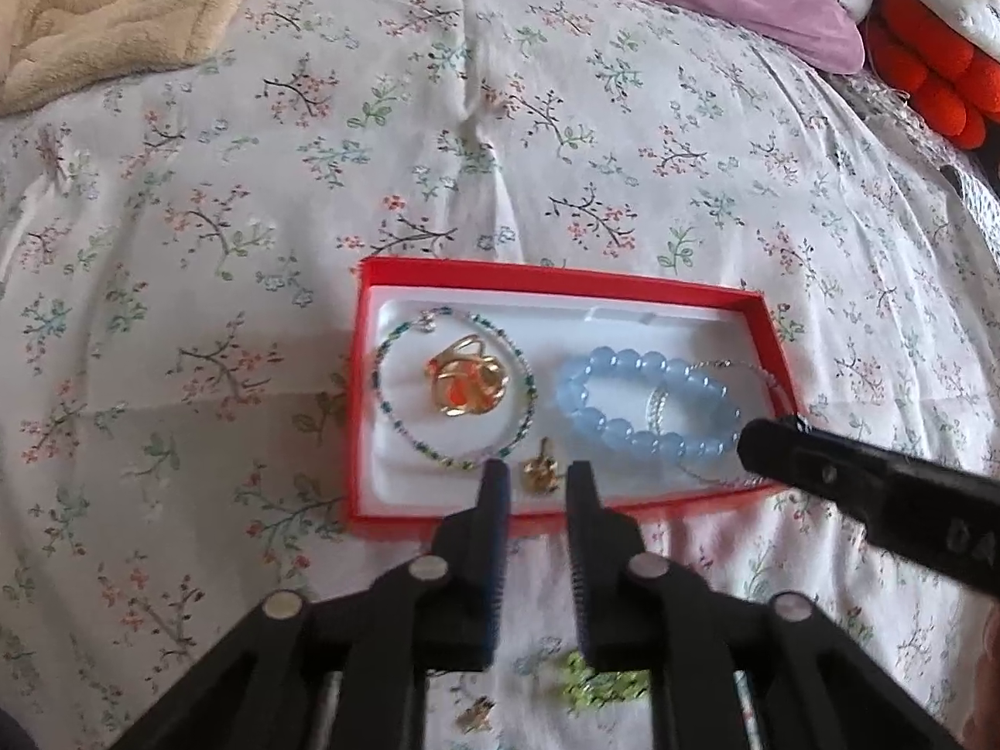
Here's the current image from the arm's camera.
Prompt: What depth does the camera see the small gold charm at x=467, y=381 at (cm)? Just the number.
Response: 16.4

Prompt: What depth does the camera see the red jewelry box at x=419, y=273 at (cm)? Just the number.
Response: 17.1

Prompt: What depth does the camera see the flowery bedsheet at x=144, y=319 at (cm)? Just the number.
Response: 17.7

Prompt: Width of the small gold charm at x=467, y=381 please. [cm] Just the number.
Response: 2.7

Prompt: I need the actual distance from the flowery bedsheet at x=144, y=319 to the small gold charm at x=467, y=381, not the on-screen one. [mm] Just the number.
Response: 173

